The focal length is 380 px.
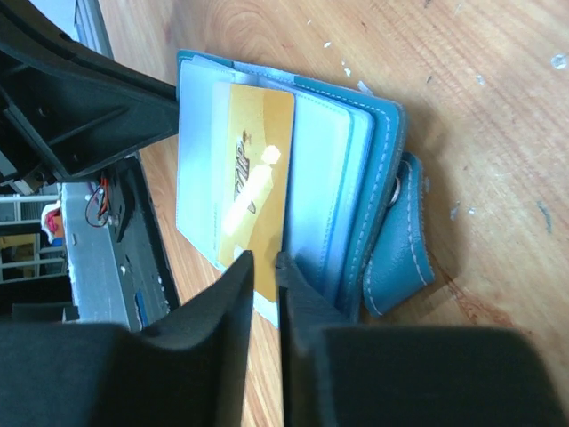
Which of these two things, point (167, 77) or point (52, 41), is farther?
point (167, 77)

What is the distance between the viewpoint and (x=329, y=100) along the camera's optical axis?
11.7 centimetres

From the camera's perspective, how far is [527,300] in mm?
88

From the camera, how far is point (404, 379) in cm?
3.1

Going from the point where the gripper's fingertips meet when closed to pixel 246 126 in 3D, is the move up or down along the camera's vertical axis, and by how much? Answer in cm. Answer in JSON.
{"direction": "up", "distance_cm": 5.3}

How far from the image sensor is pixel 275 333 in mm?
175

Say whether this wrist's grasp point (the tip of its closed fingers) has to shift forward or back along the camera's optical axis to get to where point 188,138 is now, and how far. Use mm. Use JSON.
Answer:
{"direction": "forward", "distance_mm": 52}

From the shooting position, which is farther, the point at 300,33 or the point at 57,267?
the point at 57,267

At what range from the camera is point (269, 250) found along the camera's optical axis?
0.495 feet

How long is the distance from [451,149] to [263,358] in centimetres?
13.3

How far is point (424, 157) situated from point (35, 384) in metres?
0.102

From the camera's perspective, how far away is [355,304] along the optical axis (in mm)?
121

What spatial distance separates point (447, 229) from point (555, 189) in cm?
2.7

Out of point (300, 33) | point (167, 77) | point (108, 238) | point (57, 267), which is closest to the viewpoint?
point (300, 33)

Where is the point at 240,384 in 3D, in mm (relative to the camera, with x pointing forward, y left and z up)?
(117, 13, -52)

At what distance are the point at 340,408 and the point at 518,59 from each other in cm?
8.9

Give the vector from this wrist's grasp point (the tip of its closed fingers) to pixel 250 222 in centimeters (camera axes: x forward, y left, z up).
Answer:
(1.0, 0.7, 1.5)

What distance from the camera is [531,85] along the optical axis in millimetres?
84

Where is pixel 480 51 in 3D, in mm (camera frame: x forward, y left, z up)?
(93, -48, 40)

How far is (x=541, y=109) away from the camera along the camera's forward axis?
83 mm

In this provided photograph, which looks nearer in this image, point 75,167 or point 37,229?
point 75,167

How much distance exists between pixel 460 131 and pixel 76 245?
78.9 centimetres

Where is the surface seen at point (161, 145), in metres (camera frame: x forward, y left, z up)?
(0.292, 0.095, 0.052)

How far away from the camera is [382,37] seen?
116 millimetres

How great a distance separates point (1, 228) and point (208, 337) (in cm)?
509.4

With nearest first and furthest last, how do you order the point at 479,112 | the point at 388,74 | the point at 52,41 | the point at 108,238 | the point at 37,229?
the point at 479,112 → the point at 388,74 → the point at 52,41 → the point at 108,238 → the point at 37,229

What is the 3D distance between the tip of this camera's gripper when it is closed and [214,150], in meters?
0.061
